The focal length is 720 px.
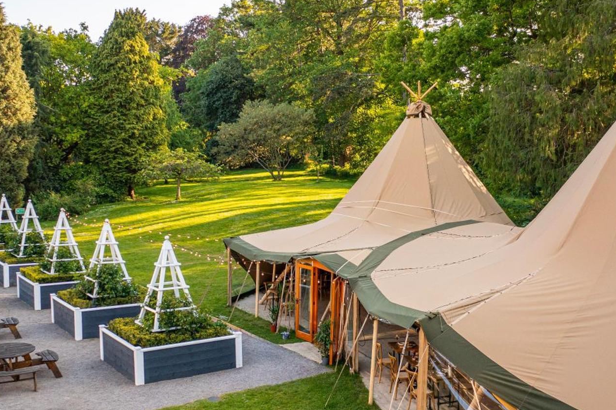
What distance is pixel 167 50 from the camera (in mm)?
70074

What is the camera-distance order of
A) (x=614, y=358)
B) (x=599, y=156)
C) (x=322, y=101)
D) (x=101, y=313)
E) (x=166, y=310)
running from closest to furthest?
(x=614, y=358)
(x=599, y=156)
(x=166, y=310)
(x=101, y=313)
(x=322, y=101)

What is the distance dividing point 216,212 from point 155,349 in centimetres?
1864

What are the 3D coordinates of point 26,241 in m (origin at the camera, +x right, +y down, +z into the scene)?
(-8.09, 1.07, 20.89)

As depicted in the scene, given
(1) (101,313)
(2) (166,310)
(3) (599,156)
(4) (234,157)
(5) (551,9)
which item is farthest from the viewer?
(4) (234,157)

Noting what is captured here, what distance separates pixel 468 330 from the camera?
7.94 m

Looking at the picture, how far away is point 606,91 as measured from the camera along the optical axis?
1604cm

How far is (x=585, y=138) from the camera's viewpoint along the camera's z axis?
634 inches

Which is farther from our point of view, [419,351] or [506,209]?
[506,209]

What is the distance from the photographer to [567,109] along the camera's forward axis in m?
16.3

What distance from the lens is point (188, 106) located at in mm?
53785

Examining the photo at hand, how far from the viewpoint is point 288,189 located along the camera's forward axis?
3444cm

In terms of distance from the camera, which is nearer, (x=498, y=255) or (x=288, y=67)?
(x=498, y=255)

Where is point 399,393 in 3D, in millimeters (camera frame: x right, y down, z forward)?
(1303, 2690, 10051)

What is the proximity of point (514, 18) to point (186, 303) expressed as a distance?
12.6 m

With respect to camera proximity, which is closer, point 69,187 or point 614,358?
point 614,358

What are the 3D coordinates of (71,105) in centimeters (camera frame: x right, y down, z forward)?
(-1176, -496, 3656)

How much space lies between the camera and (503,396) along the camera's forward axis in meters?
7.55

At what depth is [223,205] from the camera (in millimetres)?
30937

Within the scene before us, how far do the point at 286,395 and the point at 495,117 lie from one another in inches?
390

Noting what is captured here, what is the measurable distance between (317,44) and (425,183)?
2433 cm

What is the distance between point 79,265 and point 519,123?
11219 millimetres

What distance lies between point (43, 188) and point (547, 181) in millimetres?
25660
